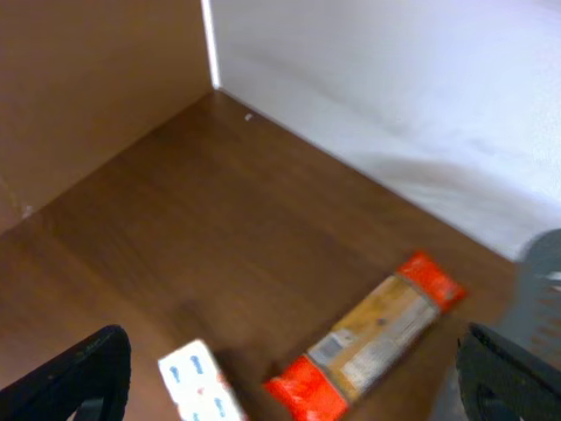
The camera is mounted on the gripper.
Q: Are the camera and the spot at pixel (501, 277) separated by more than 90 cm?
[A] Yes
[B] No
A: [B]
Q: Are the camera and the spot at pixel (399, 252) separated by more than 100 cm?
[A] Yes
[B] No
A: [B]
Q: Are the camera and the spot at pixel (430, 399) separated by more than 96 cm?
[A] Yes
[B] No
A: [B]
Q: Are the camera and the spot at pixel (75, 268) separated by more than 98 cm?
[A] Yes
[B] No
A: [B]
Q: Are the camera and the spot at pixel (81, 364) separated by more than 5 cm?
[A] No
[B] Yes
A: [B]
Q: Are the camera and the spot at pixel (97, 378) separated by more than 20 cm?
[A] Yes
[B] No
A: [B]
